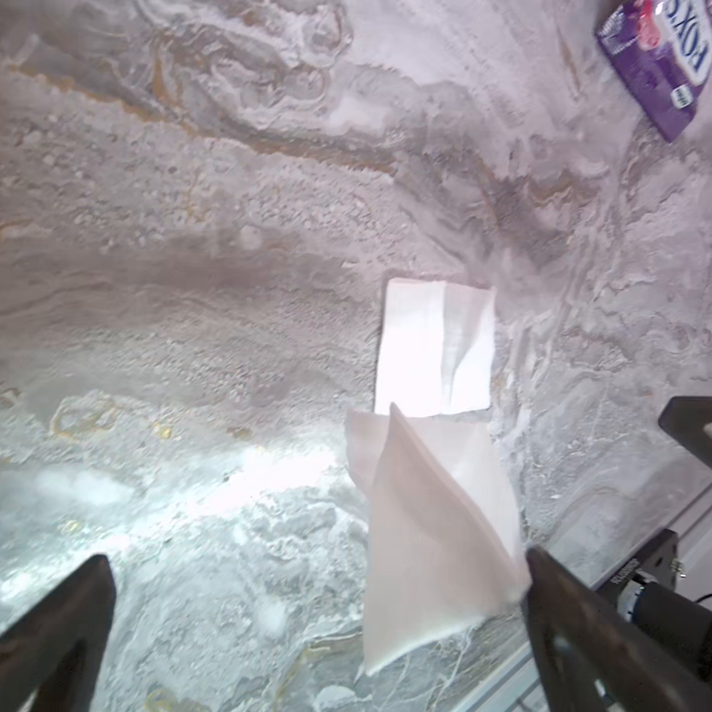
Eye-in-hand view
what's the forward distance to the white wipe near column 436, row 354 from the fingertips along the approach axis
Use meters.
around 0.153 meters

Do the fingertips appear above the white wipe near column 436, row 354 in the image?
no

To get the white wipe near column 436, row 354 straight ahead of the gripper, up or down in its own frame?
down

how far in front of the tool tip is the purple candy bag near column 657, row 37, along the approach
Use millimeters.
around 294 millimeters

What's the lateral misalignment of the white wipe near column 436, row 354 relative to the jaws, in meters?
right by 0.070 meters

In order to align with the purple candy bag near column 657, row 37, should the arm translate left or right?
right

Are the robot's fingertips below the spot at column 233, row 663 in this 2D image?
no

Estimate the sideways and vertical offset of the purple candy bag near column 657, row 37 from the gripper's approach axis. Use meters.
right by 0.244 meters, up by 0.134 meters

